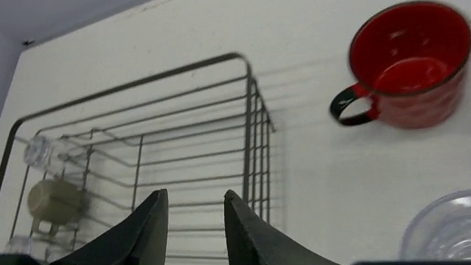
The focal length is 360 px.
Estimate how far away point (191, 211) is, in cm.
44.9
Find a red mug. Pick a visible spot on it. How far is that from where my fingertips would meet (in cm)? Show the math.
Where the fingertips would meet: at (194, 188), depth ≈ 14.9 cm
Red mug: at (409, 53), depth ≈ 34.3 cm
Ahead = object depth - fingertip depth = 34.3 - 14.9 = 19.4 cm
Right of the fingertips ≈ 20.7 cm
Down from the fingertips ≈ -10.8 cm
Total distance = √(ahead² + right² + down²) = √(19.4² + 20.7² + (-10.8)²) = 30.4 cm
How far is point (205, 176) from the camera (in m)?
0.46
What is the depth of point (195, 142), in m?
0.48
